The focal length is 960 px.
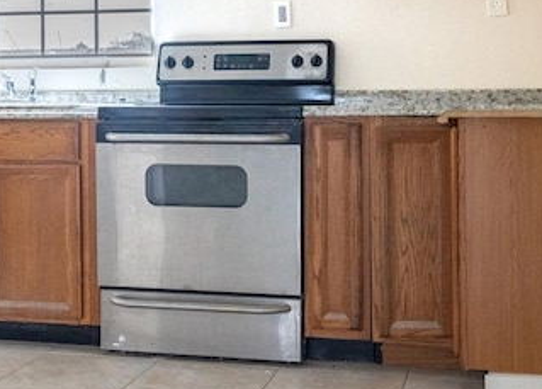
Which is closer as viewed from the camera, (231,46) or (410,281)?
(410,281)

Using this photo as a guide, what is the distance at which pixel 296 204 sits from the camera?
3.17 metres

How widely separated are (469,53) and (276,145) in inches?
36.9

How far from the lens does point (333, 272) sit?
3.18m

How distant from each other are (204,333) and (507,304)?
100cm

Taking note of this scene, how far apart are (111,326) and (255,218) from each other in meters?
0.63

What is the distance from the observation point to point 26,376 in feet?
9.79

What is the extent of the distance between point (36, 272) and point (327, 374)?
107cm

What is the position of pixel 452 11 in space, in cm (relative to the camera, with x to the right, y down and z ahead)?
(68, -69, 364)

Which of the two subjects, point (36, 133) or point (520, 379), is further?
point (36, 133)

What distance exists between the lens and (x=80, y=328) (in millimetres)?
3373

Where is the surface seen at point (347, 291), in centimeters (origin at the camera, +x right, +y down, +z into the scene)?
(24, 31, 317)

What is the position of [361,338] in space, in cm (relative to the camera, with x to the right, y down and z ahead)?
(29, 46, 317)

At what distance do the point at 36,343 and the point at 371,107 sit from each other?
144 cm

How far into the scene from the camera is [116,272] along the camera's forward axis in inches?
129

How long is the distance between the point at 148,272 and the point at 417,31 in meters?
1.37

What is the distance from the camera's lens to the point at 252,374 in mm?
3075

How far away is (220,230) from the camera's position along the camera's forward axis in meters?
3.21

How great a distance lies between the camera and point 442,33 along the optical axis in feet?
12.0

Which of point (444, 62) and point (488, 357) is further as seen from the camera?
point (444, 62)

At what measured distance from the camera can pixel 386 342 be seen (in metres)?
3.16
